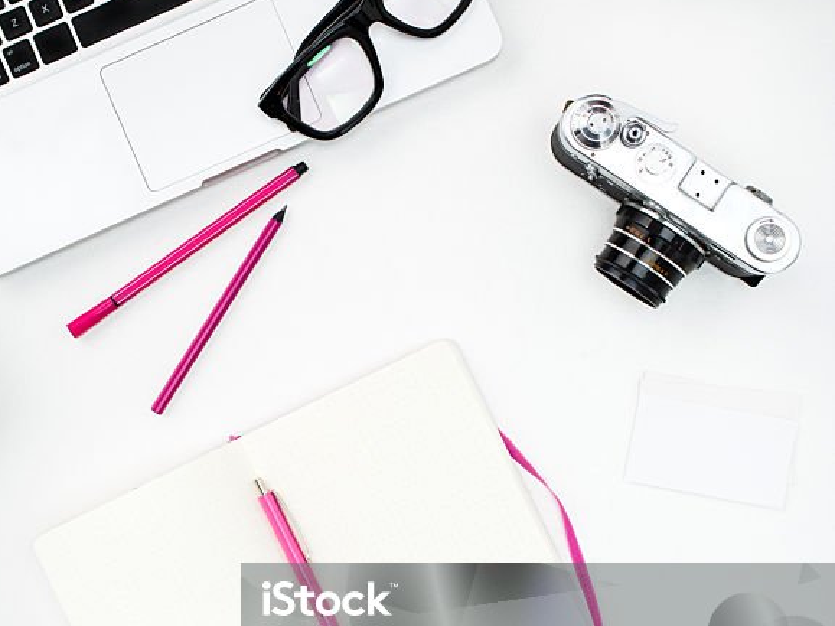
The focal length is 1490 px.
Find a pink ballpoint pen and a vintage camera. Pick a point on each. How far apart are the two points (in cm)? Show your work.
Pink ballpoint pen: at (185, 251), depth ≈ 85.7 cm
Vintage camera: at (666, 204), depth ≈ 79.3 cm
Gap in the image plane ≈ 26.3 cm
Depth gap = 85.7 − 79.3 = 6.4 cm
Total distance = √(gap in the image plane² + depth gap²) = √(26.3² + 6.4²) = 27.1 cm
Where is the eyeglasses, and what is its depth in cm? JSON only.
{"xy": [346, 41], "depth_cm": 83.6}
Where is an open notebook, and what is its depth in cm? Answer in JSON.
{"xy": [342, 509], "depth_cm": 85.9}
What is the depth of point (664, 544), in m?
0.858
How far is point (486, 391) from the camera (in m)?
0.862
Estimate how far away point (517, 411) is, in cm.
86.2
